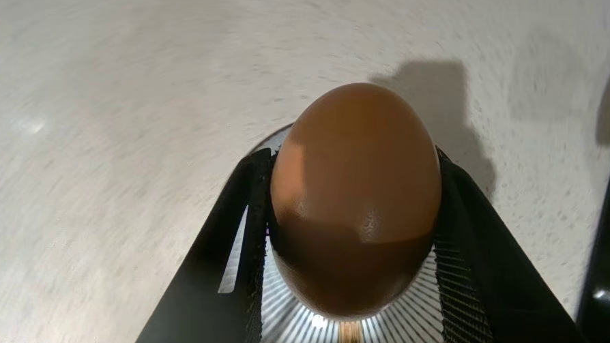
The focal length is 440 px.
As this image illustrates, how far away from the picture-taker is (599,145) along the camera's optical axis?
12.94 inches

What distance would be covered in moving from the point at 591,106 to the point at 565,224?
3.74 inches

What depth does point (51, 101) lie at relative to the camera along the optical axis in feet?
1.130

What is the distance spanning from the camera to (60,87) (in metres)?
0.346

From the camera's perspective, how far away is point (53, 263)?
31.7 cm

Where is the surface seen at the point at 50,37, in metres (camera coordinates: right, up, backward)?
(-0.205, 0.108, -0.356)

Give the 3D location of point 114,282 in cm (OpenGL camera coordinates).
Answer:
(-13.7, -8.0, -31.2)

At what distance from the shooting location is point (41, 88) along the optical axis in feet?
1.139

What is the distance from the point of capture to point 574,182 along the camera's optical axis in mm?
325

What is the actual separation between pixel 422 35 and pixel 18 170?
12.97 inches

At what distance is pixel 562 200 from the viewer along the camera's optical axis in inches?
12.69

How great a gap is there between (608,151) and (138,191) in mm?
353

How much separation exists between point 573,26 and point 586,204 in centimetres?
14.3

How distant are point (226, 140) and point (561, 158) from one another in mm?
253

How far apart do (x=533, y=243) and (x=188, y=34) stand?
1.001ft

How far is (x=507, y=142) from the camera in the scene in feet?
1.099

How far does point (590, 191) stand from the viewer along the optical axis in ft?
1.056

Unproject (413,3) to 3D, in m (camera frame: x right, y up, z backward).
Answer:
(0.087, 0.135, -0.357)
